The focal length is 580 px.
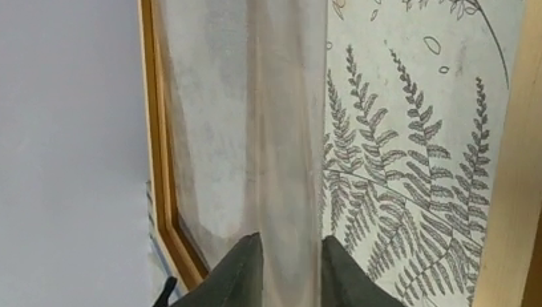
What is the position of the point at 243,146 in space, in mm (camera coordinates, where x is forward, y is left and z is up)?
(349, 16, 4)

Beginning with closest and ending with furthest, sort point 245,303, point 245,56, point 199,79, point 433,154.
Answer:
point 245,303, point 433,154, point 245,56, point 199,79

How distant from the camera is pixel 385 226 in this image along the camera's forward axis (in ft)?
0.702

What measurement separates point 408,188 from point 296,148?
91 millimetres

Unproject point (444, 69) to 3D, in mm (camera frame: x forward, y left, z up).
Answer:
(173, -53, 25)

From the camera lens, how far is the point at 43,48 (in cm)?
59.1

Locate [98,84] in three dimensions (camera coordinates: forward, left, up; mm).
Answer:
(627, 184, 74)

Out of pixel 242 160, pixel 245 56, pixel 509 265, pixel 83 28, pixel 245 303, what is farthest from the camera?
pixel 83 28

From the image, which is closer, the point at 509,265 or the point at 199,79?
the point at 509,265

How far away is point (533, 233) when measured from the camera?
0.127m

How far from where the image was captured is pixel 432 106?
181 mm

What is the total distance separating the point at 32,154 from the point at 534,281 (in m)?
0.592

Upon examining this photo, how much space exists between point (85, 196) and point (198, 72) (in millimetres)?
315

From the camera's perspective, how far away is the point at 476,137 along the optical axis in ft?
0.537

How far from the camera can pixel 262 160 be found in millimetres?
323

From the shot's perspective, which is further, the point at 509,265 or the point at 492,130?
the point at 492,130

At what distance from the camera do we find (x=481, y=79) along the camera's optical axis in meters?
0.159

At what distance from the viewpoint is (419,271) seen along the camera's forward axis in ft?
0.650

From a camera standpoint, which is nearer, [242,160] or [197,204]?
[242,160]

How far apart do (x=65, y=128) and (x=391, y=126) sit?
503mm

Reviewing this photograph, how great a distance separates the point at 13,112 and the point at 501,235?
57.0 centimetres

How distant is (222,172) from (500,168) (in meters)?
0.278

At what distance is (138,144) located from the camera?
67.2 cm
